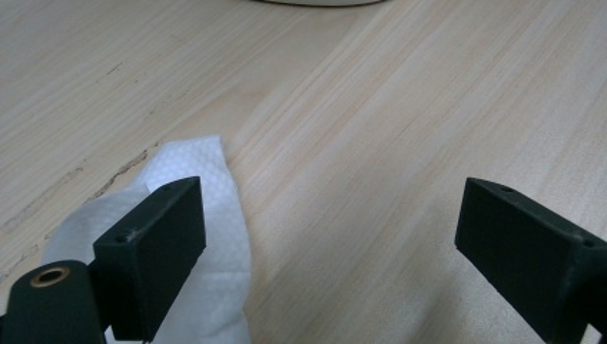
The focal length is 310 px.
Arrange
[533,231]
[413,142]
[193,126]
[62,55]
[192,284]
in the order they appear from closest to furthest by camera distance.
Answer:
1. [533,231]
2. [192,284]
3. [413,142]
4. [193,126]
5. [62,55]

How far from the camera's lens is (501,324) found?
104mm

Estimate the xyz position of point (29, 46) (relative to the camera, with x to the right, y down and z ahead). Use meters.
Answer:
(-0.214, -0.098, 0.241)

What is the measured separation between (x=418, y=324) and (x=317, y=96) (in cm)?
11.5

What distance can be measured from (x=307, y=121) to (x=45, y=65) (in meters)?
0.207

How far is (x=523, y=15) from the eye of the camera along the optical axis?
6.84 inches

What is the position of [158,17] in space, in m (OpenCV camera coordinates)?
(-0.108, -0.115, 0.230)

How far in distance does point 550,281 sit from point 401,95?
4.43 inches

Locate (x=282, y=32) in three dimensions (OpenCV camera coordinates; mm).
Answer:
(-13, -89, 196)

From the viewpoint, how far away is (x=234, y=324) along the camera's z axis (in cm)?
11.0

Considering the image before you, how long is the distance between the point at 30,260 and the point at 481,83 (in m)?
0.233

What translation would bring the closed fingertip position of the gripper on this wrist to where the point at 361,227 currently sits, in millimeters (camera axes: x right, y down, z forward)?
(14, 15, 14)

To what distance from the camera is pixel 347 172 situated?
0.141 m

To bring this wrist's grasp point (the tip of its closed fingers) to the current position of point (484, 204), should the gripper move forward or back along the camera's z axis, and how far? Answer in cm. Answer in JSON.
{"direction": "back", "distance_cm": 3.7}

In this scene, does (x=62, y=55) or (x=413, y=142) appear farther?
(x=62, y=55)

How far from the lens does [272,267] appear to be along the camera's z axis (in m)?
0.126

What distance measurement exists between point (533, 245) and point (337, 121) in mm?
104

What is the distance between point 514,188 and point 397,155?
0.159ft

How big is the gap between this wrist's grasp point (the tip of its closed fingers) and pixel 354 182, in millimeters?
28

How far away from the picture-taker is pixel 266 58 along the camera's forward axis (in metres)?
0.187

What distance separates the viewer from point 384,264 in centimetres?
11.9

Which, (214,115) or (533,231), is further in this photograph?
(214,115)

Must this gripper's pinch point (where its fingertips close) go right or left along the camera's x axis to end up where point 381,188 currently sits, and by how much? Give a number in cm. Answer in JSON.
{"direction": "right", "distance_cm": 2.4}

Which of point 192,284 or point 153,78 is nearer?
point 192,284

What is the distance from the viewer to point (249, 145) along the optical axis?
0.157 m

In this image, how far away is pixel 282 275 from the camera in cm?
12.3

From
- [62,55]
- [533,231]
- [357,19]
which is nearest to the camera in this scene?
[533,231]
